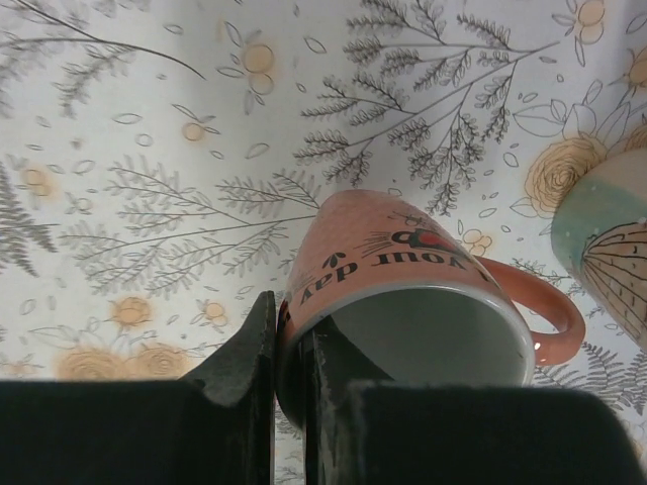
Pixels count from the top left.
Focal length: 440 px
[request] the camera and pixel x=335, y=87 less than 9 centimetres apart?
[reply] no
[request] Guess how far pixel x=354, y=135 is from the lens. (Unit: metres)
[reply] The depth is 0.200 metres.
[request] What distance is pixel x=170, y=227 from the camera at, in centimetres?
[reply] The depth is 21.1 centimetres.
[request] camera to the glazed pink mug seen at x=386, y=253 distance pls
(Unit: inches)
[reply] Roughly 4.6 inches.
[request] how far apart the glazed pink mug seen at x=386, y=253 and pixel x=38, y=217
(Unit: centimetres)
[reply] Around 17.6 centimetres.
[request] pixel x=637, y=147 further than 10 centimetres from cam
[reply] yes
